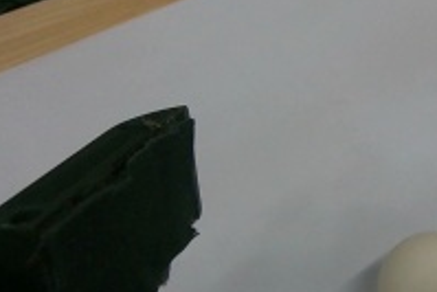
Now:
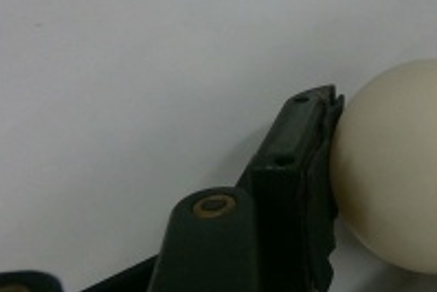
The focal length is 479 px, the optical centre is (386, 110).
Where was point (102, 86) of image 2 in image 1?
[226, 243]
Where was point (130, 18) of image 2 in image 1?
[245, 203]
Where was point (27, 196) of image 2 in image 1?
out of view
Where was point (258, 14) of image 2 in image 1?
[320, 203]
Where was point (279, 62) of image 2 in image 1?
[333, 232]
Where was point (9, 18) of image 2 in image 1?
hidden
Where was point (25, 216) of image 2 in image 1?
out of view
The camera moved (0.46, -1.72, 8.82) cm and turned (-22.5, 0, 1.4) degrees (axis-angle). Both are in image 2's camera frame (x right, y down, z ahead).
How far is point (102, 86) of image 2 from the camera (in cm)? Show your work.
Match in image 1: (226, 243)
Lens distortion: small
Without the rotation = (226, 243) rotated by (22.5, 0, -1.4) degrees = (232, 55)
Shift in x = 232 - 102 = 130 px
Pixels from centre = 232 - 386 = -154 px
Depth = (focal length × move right - pixels from centre × move ahead) / shift = (479 × 0.46 - (-154) × 8.82) / 130 = (220.34 - (-1358.28)) / 130 = 1578.62 / 130 = 12.1 cm
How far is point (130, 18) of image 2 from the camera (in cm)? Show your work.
Match in image 1: (245, 203)
Lens distortion: small
Without the rotation = (245, 203) rotated by (22.5, 0, -1.4) degrees = (245, 16)
Shift in x = 245 - 130 = 115 px
Pixels from centre = 245 - 386 = -141 px
Depth = (focal length × move right - pixels from centre × move ahead) / shift = (479 × 0.46 - (-141) × 8.82) / 115 = (220.34 - (-1243.62)) / 115 = 1463.96 / 115 = 12.7 cm
